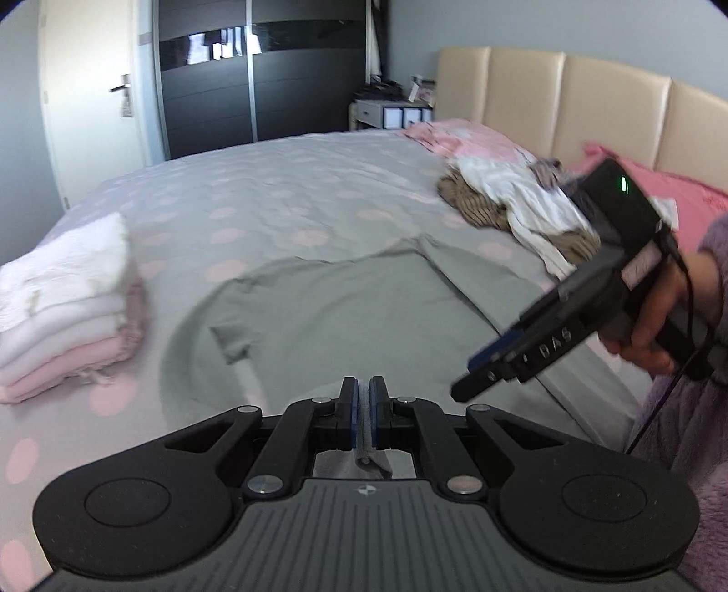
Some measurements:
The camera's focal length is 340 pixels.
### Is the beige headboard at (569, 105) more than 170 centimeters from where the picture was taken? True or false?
false

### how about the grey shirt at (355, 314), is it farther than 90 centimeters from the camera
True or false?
false

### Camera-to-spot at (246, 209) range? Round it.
roughly 79 centimeters

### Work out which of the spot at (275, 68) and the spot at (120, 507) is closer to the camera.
the spot at (120, 507)

